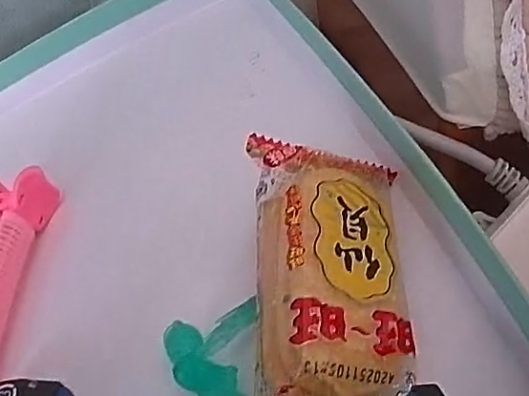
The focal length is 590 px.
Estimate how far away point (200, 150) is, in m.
0.256
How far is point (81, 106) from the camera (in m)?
0.304
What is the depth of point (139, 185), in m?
0.256
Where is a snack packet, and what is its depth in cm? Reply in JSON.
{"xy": [335, 330], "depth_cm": 15.7}
